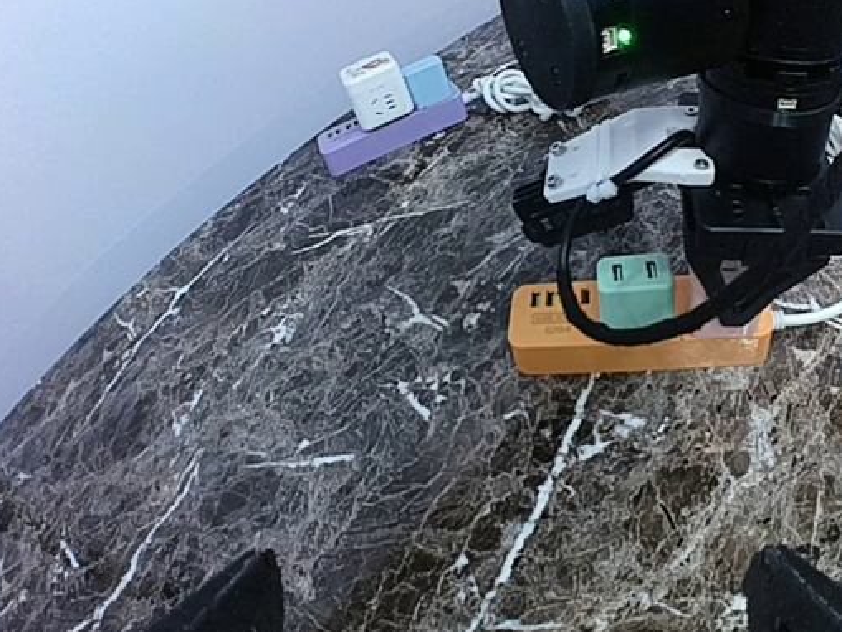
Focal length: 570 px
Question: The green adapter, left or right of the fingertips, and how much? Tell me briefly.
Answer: Should be 0.064 metres to the right.

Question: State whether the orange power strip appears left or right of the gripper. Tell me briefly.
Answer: Right, that's it.

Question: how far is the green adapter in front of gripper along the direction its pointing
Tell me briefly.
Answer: Approximately 0.202 metres.

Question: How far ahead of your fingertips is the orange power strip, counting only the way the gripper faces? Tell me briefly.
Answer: Roughly 0.226 metres ahead of the tips.

